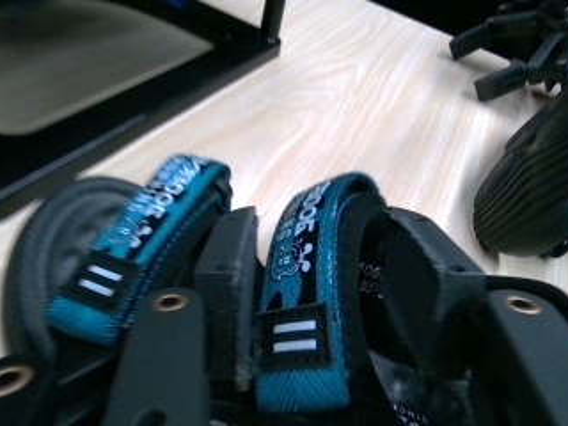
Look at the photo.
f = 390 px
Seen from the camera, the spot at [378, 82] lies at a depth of 35cm.
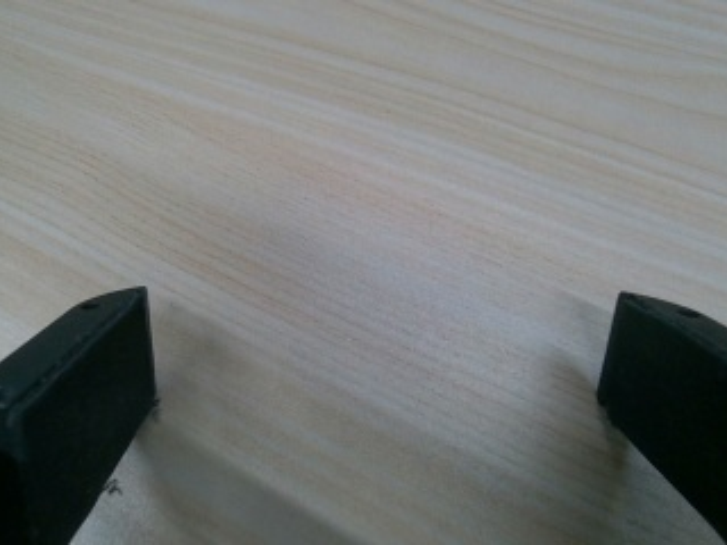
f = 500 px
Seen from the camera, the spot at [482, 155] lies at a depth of 13cm.
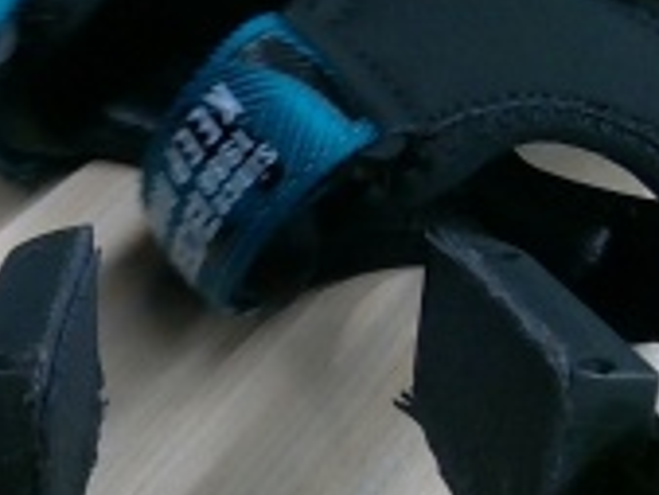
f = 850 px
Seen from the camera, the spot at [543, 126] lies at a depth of 12cm.
